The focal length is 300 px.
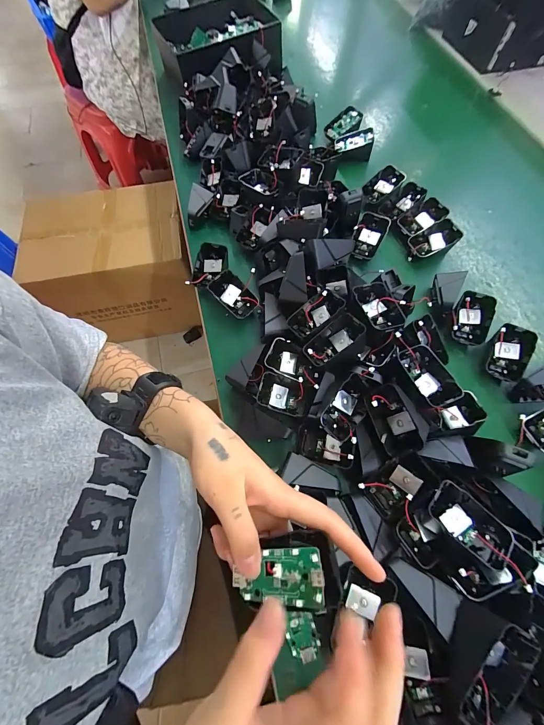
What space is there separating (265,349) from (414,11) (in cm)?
111.6

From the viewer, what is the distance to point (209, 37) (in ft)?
2.062

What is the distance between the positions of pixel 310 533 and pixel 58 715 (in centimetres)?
16.6

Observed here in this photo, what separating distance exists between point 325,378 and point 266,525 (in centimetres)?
17.8

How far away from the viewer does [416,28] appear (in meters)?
0.831

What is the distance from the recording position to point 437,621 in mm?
244

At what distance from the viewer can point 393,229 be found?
1.601 ft

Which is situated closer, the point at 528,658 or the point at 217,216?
the point at 528,658

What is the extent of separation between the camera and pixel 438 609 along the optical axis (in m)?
0.251

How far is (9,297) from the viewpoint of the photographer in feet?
0.705

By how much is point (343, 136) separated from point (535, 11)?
512 millimetres

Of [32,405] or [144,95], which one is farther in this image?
[144,95]

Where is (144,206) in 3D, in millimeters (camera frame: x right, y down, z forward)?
(-429, -526, 1023)

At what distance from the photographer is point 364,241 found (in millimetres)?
472

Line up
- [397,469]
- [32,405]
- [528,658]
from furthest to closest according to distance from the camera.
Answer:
[397,469] > [528,658] > [32,405]

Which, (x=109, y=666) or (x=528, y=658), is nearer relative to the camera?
(x=109, y=666)

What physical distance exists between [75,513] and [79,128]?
1.608 metres

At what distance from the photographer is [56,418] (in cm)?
21.0

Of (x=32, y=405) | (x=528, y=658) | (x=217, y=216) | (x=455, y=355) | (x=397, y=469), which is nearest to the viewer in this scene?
(x=32, y=405)

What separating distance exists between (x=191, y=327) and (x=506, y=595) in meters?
1.153

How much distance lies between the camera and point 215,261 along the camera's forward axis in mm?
465

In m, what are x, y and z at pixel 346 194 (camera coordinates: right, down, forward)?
(0.109, -0.246, 0.444)

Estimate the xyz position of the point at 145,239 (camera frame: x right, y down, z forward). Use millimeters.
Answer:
(-428, -416, 1028)
